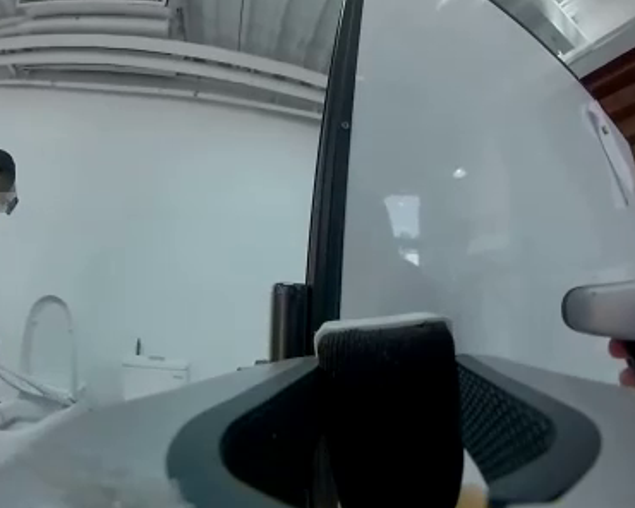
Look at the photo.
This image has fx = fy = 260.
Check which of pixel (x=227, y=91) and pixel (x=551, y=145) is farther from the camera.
pixel (x=227, y=91)

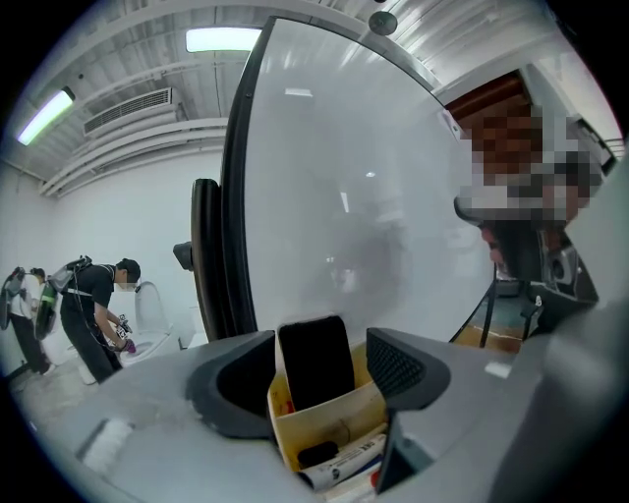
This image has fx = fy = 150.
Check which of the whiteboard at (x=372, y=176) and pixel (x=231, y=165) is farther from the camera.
whiteboard at (x=372, y=176)

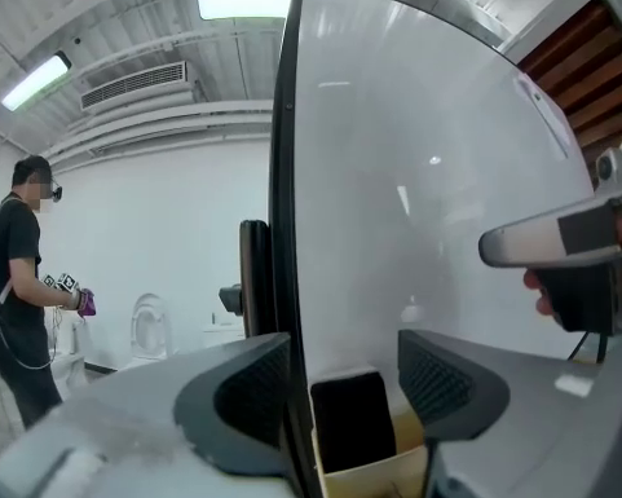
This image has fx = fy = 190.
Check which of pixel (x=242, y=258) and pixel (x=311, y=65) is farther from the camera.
pixel (x=311, y=65)

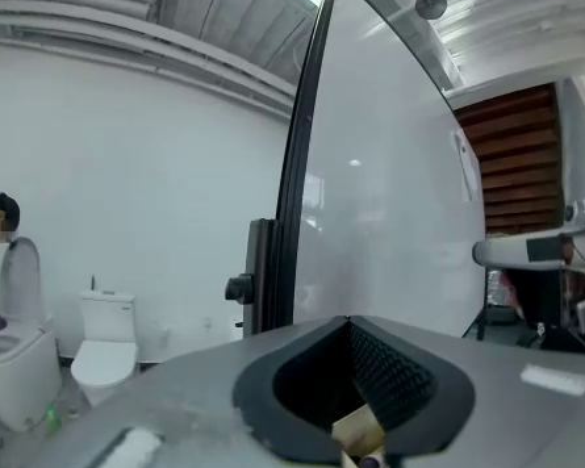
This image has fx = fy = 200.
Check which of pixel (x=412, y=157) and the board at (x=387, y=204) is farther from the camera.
pixel (x=412, y=157)

